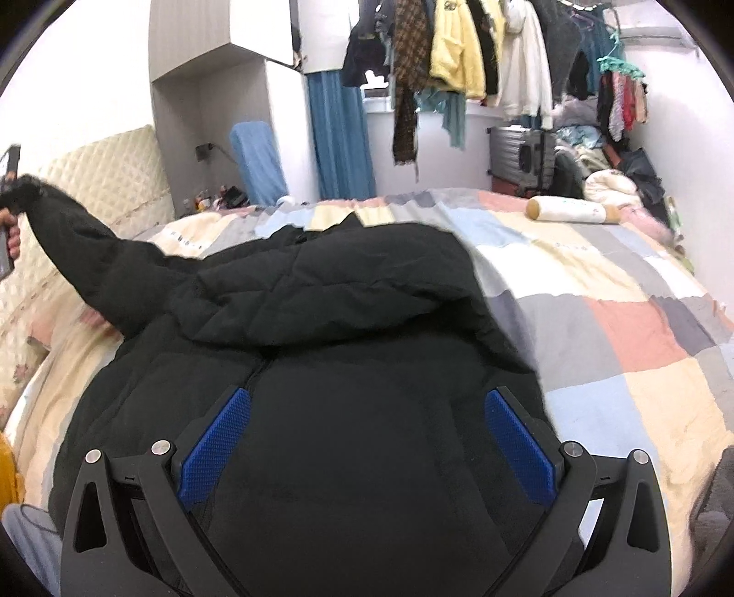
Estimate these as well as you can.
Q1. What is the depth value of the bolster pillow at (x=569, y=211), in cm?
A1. It's roughly 63cm from the lens.

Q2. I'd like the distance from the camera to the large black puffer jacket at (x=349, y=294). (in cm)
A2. Close to 30cm.

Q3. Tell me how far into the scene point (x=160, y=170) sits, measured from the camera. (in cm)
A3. Its depth is about 87cm.

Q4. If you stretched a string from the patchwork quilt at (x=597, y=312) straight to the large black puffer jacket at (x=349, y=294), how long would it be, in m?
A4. That's roughly 0.40m.

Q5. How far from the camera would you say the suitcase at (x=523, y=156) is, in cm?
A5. Looks like 138cm.

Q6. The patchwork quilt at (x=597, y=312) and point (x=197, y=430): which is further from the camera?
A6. It would be the patchwork quilt at (x=597, y=312).

